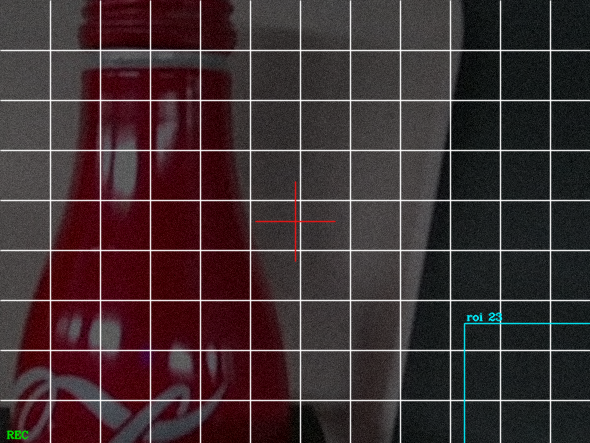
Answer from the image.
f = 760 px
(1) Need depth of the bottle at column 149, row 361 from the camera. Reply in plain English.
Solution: Relative to the camera, the bottle at column 149, row 361 sits at a depth of 4.6 in.
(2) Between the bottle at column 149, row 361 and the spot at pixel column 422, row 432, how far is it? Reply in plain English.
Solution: Measured in 3D, the distance from the spot at pixel column 422, row 432 to the bottle at column 149, row 361 is 3.7 in.
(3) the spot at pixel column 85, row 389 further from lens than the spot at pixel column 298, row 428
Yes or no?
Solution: No
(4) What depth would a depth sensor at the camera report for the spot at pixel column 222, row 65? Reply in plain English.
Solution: From the viewpoint of this photo, the spot at pixel column 222, row 65 is 5.2 in away.
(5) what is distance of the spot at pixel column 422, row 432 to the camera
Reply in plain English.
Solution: The distance between the lens and the spot at pixel column 422, row 432 is 7.4 in.
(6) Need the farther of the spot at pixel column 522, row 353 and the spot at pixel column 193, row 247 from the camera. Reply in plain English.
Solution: Of the spot at pixel column 522, row 353 and the spot at pixel column 193, row 247, the one farther from the camera is the spot at pixel column 522, row 353.
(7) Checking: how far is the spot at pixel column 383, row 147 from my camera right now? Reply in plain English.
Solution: The photo places the spot at pixel column 383, row 147 at a depth of 7.3 in.
